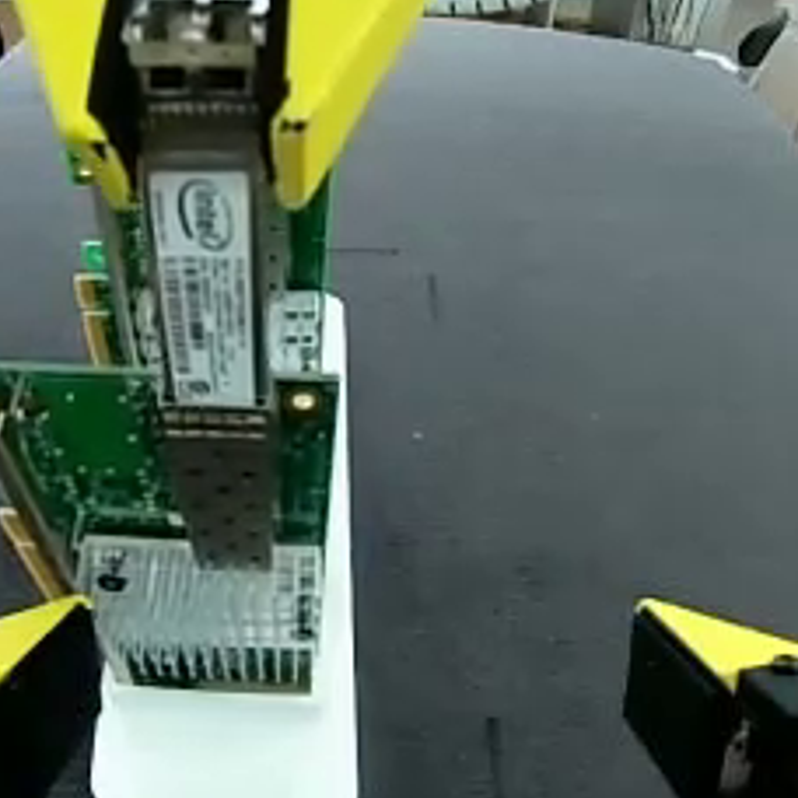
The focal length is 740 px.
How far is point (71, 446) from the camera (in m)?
0.120
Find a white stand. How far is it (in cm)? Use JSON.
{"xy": [211, 761], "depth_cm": 19.2}
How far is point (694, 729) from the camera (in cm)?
7.7
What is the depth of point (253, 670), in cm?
17.6
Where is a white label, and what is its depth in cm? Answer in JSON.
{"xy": [197, 211], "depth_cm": 8.6}
